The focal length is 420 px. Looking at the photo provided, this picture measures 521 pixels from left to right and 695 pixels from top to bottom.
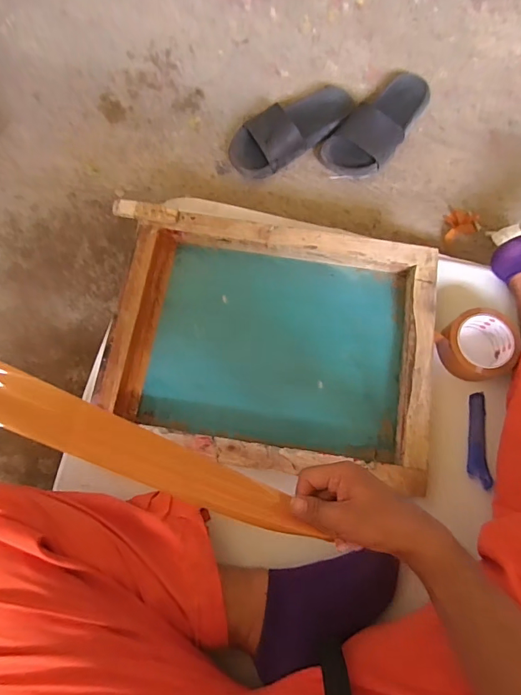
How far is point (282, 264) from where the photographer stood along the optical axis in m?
0.69

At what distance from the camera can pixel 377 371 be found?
637 millimetres

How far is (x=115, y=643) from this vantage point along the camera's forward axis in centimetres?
42.3

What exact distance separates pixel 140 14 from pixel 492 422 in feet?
3.42

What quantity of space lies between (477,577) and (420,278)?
41.9cm

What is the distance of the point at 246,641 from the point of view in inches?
19.38

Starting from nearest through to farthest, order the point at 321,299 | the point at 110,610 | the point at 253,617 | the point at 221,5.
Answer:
the point at 110,610, the point at 253,617, the point at 321,299, the point at 221,5

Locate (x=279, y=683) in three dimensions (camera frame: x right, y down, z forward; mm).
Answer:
(21, 372, 467)

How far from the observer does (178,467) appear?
38.0 centimetres

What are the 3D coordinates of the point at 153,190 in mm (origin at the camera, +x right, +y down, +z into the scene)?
(-204, -298, 795)

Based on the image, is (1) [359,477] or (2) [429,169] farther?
(2) [429,169]

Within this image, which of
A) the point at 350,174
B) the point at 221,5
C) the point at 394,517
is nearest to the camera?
the point at 394,517

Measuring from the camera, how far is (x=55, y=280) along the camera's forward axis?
746 millimetres

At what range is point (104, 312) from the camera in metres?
0.74

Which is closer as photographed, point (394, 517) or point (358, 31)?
point (394, 517)

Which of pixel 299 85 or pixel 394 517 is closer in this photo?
pixel 394 517

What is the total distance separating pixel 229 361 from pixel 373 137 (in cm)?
49.4

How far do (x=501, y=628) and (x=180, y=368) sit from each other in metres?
0.47

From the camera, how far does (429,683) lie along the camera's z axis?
40.9 cm

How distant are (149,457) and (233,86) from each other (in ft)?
2.59

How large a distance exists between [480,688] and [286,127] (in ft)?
2.63

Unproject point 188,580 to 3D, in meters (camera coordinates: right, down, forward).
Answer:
(-0.085, 0.277, 0.499)

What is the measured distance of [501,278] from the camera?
2.197ft
